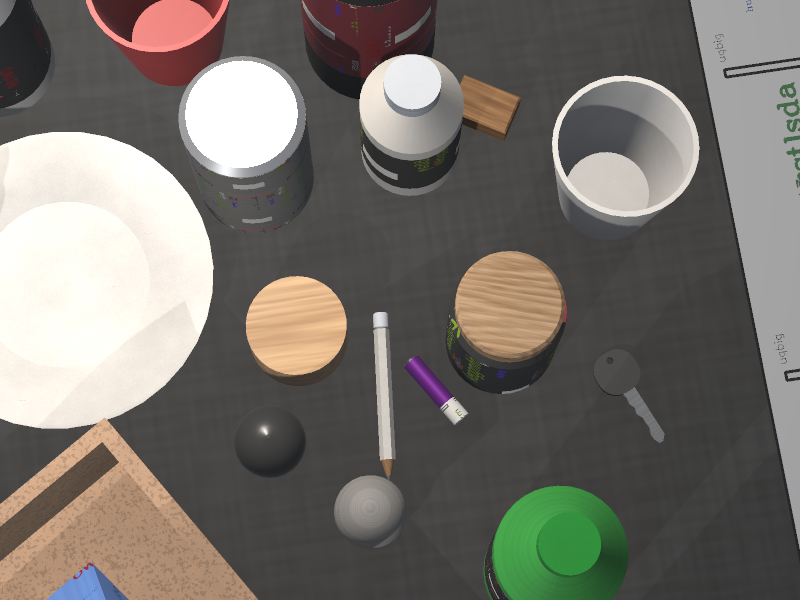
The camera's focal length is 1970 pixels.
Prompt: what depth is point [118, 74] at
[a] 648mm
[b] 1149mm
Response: [b] 1149mm

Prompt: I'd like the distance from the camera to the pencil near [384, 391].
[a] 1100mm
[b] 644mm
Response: [a] 1100mm

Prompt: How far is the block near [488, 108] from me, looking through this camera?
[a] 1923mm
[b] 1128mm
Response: [b] 1128mm

